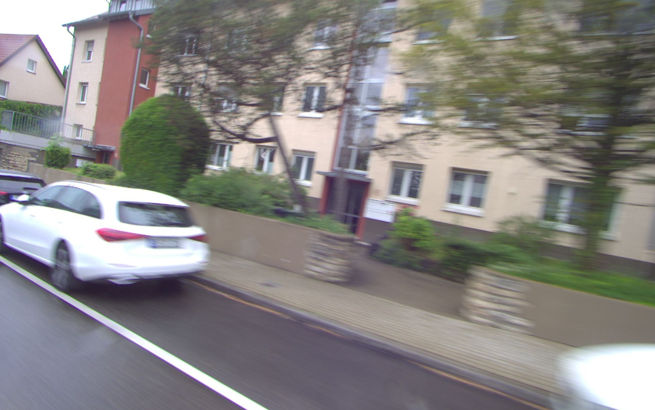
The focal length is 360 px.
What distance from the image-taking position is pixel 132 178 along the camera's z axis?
10663 millimetres

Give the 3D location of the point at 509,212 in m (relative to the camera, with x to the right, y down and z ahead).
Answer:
(5.71, 0.25, 11.25)

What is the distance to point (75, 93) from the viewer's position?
25.0 metres

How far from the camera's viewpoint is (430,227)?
10.3m

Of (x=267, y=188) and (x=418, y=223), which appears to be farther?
(x=267, y=188)

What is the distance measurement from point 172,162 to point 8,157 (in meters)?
13.7

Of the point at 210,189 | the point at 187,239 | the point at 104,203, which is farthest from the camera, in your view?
the point at 210,189

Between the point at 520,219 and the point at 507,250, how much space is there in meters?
1.74

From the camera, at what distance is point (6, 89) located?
2956cm

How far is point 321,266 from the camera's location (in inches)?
271

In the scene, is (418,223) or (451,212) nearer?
(418,223)

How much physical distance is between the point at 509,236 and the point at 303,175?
332 inches

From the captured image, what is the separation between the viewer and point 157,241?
487 cm

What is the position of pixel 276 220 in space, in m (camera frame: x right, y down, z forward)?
(-1.14, 0.34, 7.94)

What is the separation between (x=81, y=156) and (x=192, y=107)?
1523 centimetres

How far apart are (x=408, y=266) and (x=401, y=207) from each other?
9.27 ft

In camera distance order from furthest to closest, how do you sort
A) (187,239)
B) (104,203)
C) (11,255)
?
(11,255)
(187,239)
(104,203)

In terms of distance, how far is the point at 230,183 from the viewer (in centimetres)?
913

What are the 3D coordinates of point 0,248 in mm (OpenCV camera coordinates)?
(-5767, 743, 6227)

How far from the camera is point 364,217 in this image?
13.6 meters

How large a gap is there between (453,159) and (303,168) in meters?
6.22

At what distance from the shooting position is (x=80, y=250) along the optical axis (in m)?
4.57

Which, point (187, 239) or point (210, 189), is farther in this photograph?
point (210, 189)
